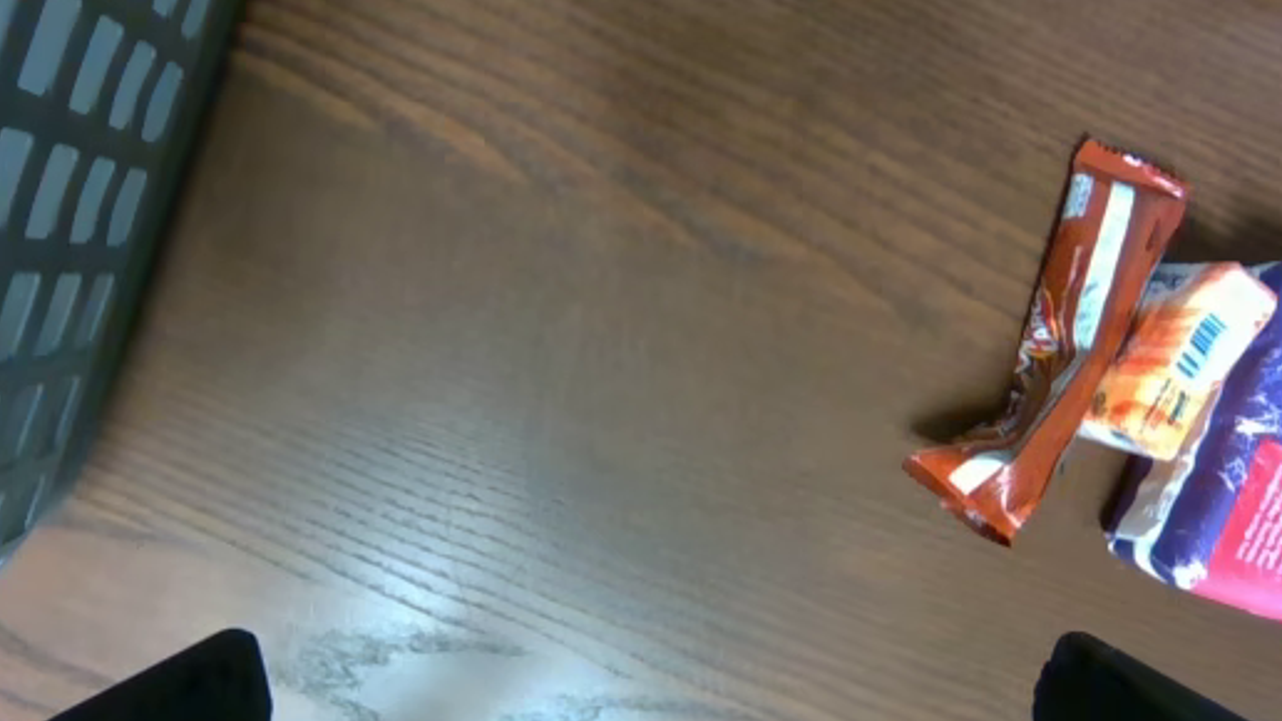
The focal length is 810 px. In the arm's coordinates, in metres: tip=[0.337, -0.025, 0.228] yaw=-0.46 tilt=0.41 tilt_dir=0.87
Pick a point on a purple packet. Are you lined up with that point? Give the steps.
Purple packet: at (1280, 523)
Spot straight below the gripper: (587, 437)
Offset right in the image ≈ 0.257 m
Offset up in the image ≈ -0.026 m
Image right, in the arm's axes = (cos(yaw), sin(yaw)) = (cos(-0.46), sin(-0.46)) = (0.896, -0.444)
Image up, in the arm's axes = (-sin(yaw), cos(yaw)) = (0.444, 0.896)
Move = offset right × image right + offset up × image up = 0.257 × (0.896, -0.444) + (-0.026) × (0.444, 0.896) = (0.219, -0.137) m
New position = tip + move = (0.337, -0.025) + (0.219, -0.137) = (0.556, -0.162) m
Distance to move = √(0.219² + (-0.137)²) = 0.258 m
Lined up (within 0.02 m)? 0.258 ≥ 0.02, so no
